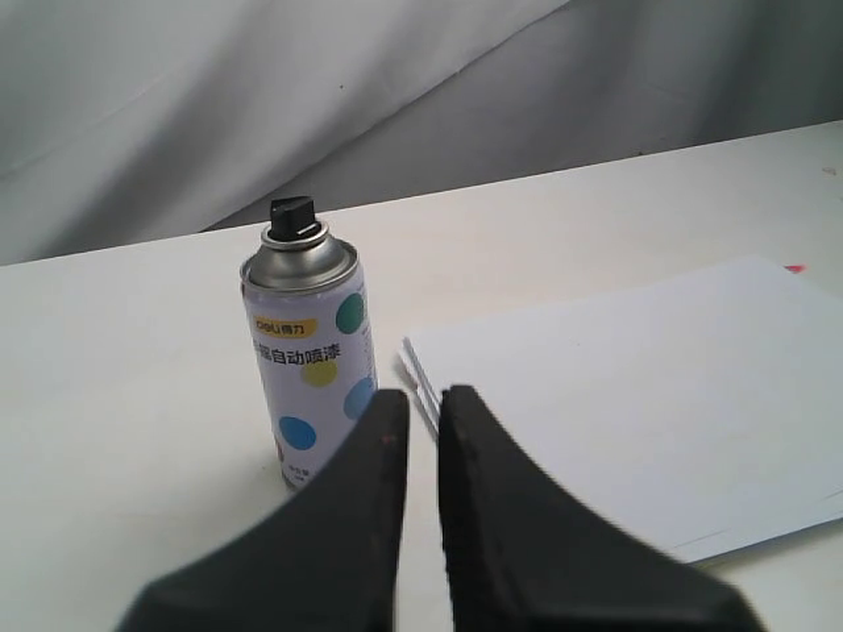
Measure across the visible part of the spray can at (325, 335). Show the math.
Real span: about 5.7 cm
Edge pixels: (256, 351), (369, 326)
Apparent span = sqrt((369 - 256)^2 + (351 - 326)^2) = 116 px
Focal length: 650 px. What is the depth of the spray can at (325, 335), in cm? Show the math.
Depth = focal length * real span / apparent span = 650 * 5.7 / 116 = 31.9 cm
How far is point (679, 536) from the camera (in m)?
0.318
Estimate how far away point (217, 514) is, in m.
0.355
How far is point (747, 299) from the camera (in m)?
0.489
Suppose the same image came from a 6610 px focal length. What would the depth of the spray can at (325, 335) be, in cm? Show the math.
Depth = focal length * real span / apparent span = 6610 * 5.7 / 116 = 324.8 cm
